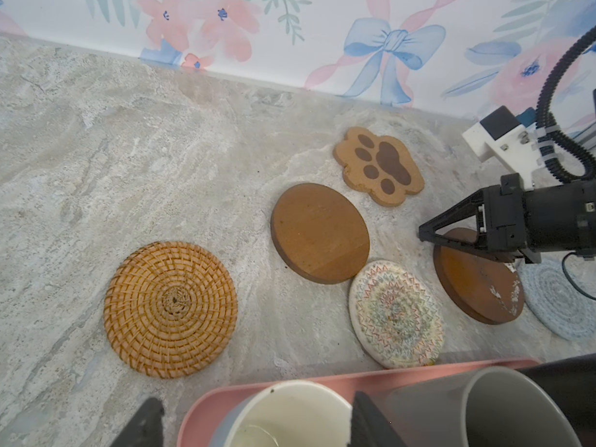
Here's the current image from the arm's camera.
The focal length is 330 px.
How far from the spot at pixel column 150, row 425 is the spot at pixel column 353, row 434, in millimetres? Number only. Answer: 55
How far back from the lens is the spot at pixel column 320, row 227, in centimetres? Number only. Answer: 35.0
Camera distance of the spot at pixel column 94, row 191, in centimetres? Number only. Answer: 28.0
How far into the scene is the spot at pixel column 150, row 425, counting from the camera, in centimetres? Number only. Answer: 7.7
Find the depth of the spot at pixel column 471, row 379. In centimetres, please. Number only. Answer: 20.1
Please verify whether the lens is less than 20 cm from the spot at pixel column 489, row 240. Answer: No
